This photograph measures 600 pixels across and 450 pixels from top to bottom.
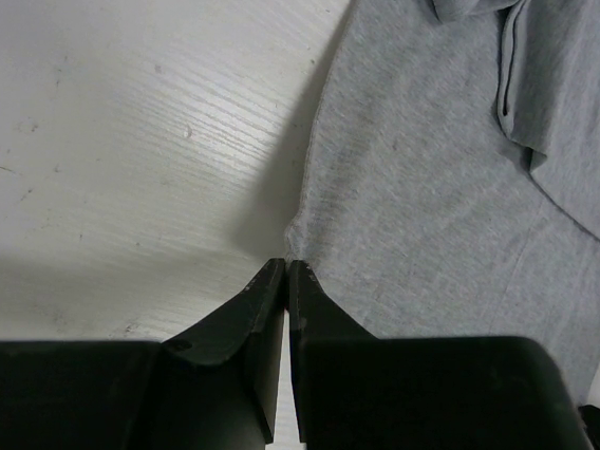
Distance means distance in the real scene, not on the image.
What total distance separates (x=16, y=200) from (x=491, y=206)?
0.792 ft

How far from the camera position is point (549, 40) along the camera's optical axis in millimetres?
236

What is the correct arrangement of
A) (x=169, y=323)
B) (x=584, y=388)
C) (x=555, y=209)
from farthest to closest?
(x=584, y=388) → (x=555, y=209) → (x=169, y=323)

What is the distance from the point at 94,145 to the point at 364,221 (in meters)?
0.122

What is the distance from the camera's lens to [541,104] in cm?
24.3

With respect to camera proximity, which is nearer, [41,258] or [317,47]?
[41,258]

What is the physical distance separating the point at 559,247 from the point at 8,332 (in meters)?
0.332

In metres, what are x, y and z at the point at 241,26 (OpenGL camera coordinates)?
(-0.024, 0.080, -0.164)

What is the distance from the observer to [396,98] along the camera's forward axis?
203 millimetres

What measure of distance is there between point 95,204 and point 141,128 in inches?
1.26

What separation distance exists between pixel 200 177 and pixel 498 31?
192 mm

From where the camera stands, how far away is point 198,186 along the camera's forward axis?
164 mm

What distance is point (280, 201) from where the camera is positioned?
7.25 inches

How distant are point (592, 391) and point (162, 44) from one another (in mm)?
448

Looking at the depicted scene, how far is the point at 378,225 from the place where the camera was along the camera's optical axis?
207 millimetres

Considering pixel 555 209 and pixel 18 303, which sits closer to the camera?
pixel 18 303

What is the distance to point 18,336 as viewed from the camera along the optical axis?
140 mm

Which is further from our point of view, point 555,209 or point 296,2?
point 555,209

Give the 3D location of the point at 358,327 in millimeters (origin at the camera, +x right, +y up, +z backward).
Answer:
(12, -21, -83)

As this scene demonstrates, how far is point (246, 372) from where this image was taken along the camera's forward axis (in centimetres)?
7.0

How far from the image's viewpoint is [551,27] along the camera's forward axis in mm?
235

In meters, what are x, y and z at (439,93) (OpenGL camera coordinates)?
(0.074, 0.070, -0.217)

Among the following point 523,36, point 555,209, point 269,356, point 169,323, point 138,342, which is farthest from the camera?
point 555,209
